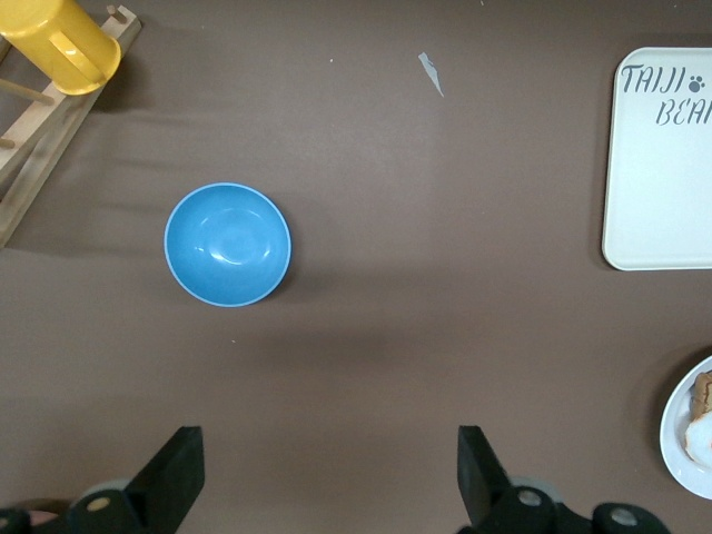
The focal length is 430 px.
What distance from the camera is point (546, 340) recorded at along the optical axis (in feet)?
1.827

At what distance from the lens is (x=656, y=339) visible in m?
0.567

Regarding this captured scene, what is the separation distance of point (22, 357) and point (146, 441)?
0.180 metres

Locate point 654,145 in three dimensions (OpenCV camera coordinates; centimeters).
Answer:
(36.2, -15.6, 52.4)

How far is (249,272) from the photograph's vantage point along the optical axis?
0.508 meters

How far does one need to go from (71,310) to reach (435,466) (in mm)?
501

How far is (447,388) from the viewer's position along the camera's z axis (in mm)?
559

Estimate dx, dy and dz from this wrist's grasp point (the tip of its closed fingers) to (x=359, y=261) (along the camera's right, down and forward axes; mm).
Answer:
(11, -74, 362)

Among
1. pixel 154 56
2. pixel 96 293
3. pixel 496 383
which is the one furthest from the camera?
pixel 496 383

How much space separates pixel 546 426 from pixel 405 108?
1.482 feet

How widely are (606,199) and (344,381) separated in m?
0.398

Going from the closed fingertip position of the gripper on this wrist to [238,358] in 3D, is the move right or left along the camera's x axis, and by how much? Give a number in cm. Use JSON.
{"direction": "left", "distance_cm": 14.0}

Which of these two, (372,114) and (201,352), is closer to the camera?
(372,114)

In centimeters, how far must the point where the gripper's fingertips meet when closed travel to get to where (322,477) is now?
45.8

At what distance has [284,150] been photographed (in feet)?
1.643

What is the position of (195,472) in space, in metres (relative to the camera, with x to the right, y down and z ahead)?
(-0.055, 0.067, 0.143)

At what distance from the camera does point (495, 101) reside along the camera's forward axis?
1.660 feet

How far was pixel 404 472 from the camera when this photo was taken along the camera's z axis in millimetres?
574

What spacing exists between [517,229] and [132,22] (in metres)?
0.494

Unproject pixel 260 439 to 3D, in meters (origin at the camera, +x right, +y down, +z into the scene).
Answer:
(-0.127, 0.217, 0.555)

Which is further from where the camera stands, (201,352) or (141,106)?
(201,352)

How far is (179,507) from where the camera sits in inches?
5.14

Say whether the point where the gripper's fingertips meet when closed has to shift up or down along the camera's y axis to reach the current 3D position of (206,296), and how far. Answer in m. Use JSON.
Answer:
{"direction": "up", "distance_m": 0.035}

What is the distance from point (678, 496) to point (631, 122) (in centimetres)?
52.2

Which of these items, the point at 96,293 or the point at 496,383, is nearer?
the point at 96,293

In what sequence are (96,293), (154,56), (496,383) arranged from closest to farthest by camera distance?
(154,56), (96,293), (496,383)

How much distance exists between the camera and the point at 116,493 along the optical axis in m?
0.108
